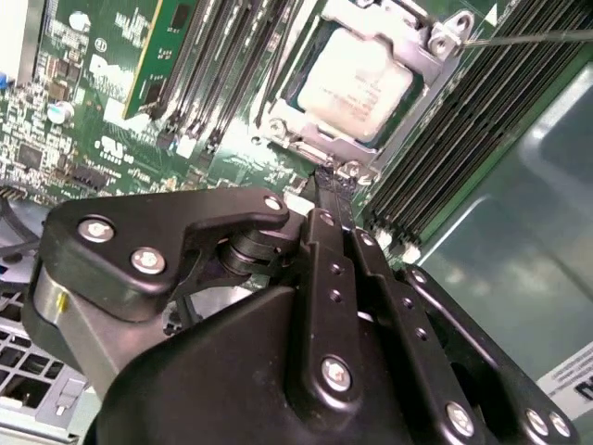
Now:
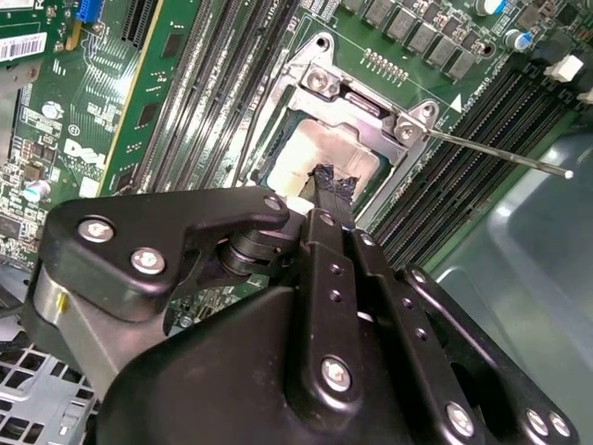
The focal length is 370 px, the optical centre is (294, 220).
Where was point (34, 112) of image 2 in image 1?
[61, 24]
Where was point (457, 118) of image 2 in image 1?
[491, 31]
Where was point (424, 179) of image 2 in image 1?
[456, 99]
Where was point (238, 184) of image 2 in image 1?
[267, 104]
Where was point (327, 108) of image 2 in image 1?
[361, 18]
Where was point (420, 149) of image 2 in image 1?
[453, 66]
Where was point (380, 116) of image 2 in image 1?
[415, 25]
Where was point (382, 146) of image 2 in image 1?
[415, 61]
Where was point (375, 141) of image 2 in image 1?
[409, 54]
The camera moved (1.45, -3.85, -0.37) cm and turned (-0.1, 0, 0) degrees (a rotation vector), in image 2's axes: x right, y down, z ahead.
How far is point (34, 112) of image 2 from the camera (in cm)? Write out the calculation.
Match in image 1: (61, 24)
Lens distortion: small
With the camera's turn undone = (61, 24) rotated by (0.1, 0, 0) degrees = (61, 23)
Disparity in y = 23 - 112 = -89 px
Pixels from centre = 23 - 220 = -197 px
Depth = (focal length * move down - pixels from centre * move ahead) / disparity = (370 * (-3.85) - (-197) * (-0.37)) / (-89) = (-1424.5 - 72.89) / (-89) = -1497.39 / (-89) = 16.8 cm
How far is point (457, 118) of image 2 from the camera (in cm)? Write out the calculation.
Match in image 1: (491, 31)
Lens distortion: small
With the camera's turn undone = (491, 31) rotated by (0.1, 0, 0) degrees = (491, 30)
Disparity in y = 30 - 118 = -88 px
Pixels from centre = 30 - 220 = -190 px
Depth = (focal length * move down - pixels from centre * move ahead) / disparity = (370 * (-3.85) - (-190) * (-0.37)) / (-88) = (-1424.5 - 70.3) / (-88) = -1494.8 / (-88) = 17.0 cm
